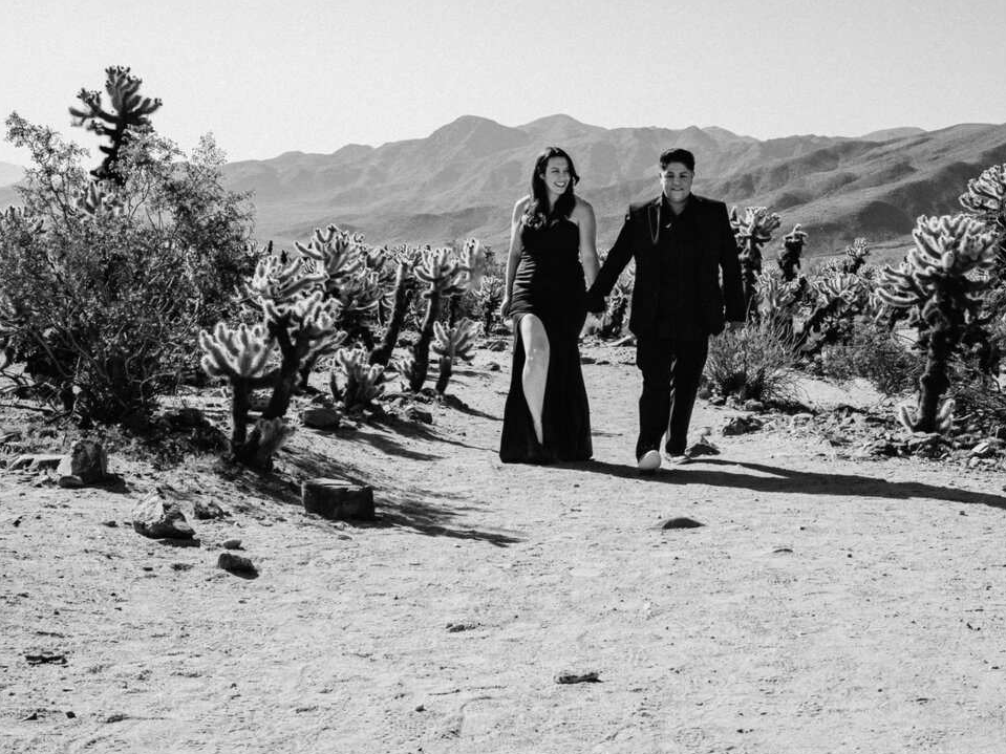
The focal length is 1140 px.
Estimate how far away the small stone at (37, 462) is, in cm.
632.4
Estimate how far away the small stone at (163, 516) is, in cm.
542.2
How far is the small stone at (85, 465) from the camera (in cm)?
610.5
